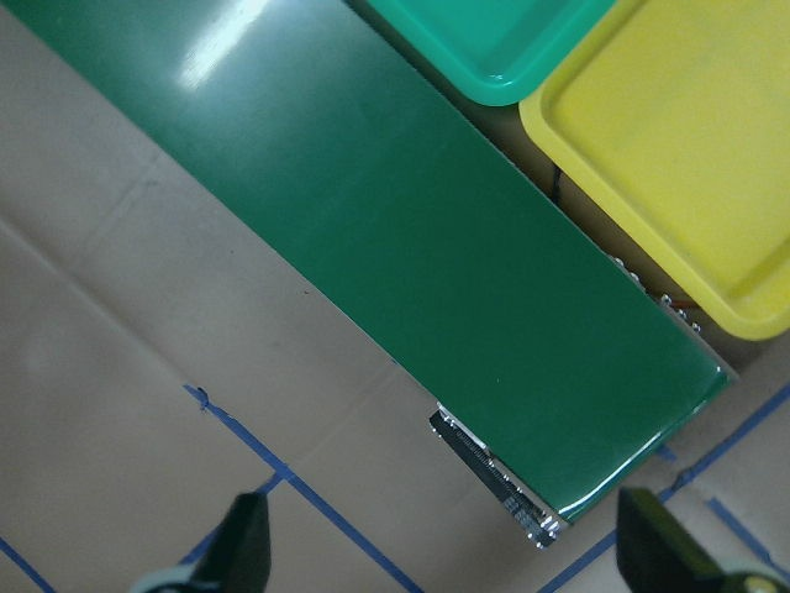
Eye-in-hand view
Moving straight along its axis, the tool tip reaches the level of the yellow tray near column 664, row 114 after 10.8 inches.
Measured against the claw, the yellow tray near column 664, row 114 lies right.
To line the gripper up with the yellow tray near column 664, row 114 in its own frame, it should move 7.2 inches right and 6.6 inches up.
